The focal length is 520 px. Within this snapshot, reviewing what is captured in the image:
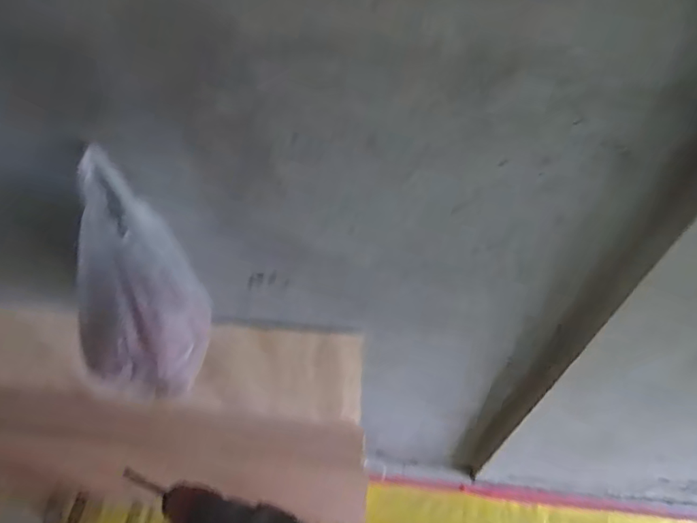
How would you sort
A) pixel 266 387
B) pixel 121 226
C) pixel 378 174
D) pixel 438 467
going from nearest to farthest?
pixel 378 174, pixel 121 226, pixel 266 387, pixel 438 467

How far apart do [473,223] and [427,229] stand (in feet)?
0.271

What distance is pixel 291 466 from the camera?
1807mm

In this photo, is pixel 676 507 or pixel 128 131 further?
pixel 676 507

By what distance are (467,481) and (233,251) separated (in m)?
1.544

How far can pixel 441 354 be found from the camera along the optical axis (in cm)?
200.7

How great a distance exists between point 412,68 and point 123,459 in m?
1.799

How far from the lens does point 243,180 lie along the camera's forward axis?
91.6 centimetres

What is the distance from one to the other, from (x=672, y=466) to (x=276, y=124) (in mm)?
1736

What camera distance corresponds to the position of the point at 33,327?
5.489 ft

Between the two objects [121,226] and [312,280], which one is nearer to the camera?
[121,226]

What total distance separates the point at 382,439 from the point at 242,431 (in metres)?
0.636

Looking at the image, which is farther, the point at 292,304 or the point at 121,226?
the point at 292,304

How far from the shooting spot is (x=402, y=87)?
2.302ft

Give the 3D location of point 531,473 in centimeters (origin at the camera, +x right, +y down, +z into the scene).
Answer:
(69.2, 79.9, 195.6)

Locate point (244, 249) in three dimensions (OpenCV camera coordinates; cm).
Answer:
(-21.4, -2.5, 106.9)

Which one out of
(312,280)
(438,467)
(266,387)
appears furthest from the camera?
(438,467)

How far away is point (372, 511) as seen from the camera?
202.3cm

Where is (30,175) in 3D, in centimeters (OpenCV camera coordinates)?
(-92.4, -25.1, 150.9)

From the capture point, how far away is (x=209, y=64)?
0.713m

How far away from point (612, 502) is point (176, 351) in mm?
1756

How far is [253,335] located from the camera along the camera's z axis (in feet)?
5.527

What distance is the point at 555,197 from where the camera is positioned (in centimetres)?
81.6
